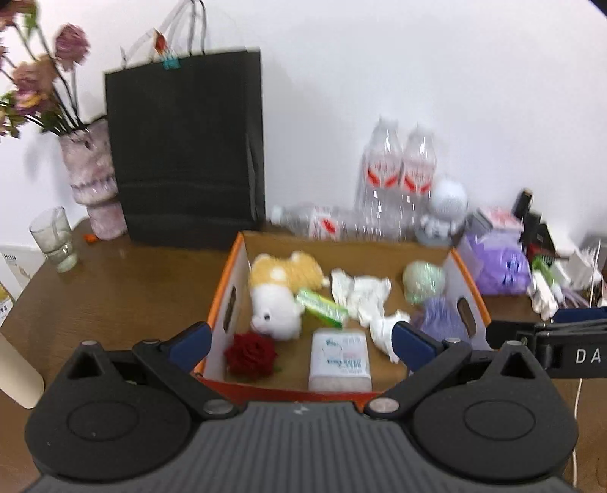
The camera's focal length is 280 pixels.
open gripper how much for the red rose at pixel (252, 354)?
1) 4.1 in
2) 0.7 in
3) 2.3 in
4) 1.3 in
3

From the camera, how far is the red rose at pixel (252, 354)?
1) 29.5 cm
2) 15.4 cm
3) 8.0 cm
1

